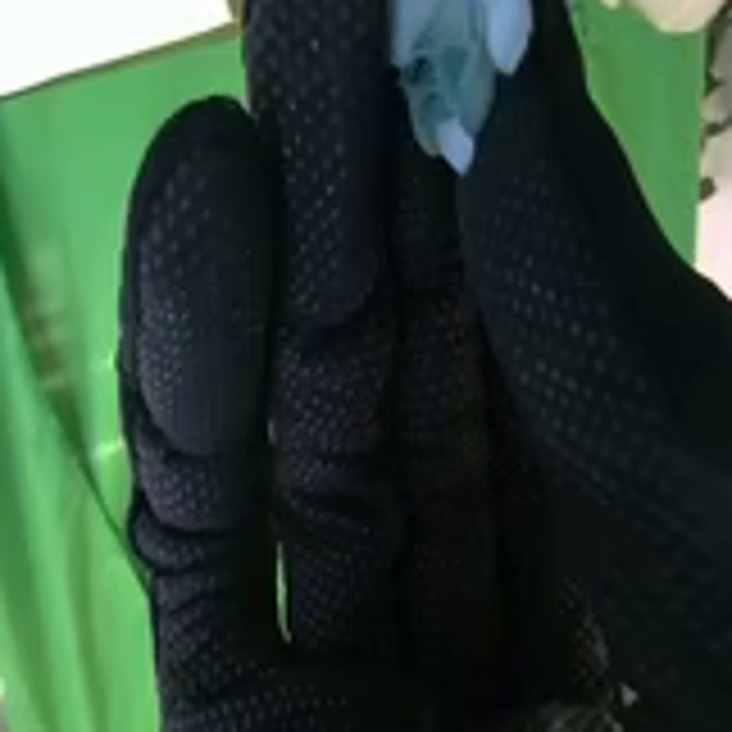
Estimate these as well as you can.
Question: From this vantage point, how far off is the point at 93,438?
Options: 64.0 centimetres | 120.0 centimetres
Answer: 120.0 centimetres

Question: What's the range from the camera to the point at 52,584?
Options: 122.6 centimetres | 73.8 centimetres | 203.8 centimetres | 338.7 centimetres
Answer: 122.6 centimetres

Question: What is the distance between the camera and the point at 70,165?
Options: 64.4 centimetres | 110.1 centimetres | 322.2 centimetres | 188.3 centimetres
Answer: 110.1 centimetres

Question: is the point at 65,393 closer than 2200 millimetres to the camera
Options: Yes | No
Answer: Yes

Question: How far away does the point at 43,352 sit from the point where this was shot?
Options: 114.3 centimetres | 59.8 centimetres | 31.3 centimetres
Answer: 114.3 centimetres

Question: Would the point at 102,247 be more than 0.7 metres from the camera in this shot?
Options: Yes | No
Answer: Yes

